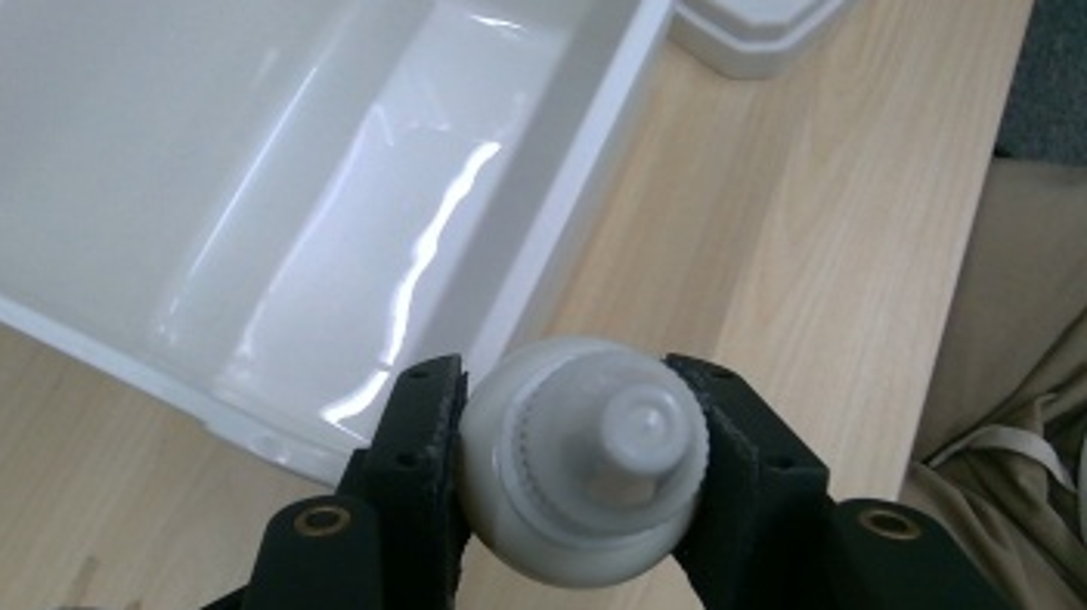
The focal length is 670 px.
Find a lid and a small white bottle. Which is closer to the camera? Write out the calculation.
Lid: pixel (744, 32), depth ≈ 29.4 cm
Small white bottle: pixel (583, 422), depth ≈ 7.4 cm
Compare the depths: 7.4 < 29.4
Closer to the camera: small white bottle
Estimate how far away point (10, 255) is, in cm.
21.9
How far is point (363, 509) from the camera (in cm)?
7.2
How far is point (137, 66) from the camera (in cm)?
24.8
